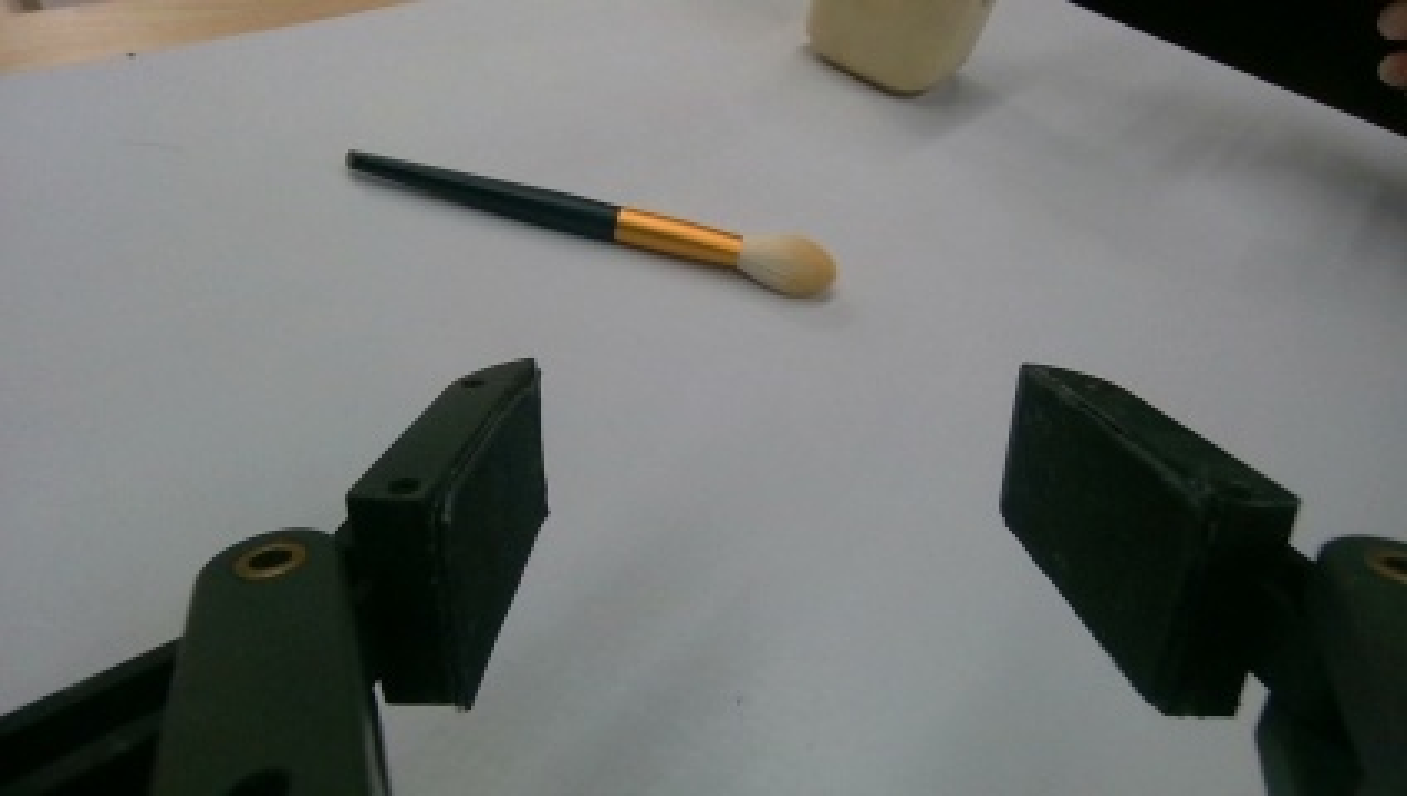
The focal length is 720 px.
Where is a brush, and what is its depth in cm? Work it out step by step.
Position in the image: (784, 260)
Endpoints: (441, 197), (835, 273)
Size in pixels = sqrt((835 - 441)**2 + (273 - 197)**2) = 401 px
Real size ~ 14.7 cm
Distance = focal length * real size / size in pixels = 720 * 14.7 / 401 = 26.4 cm
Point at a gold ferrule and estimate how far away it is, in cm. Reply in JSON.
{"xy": [648, 230], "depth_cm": 26.1}
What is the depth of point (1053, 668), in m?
0.186
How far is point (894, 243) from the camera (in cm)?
30.3
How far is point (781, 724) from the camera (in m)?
0.164
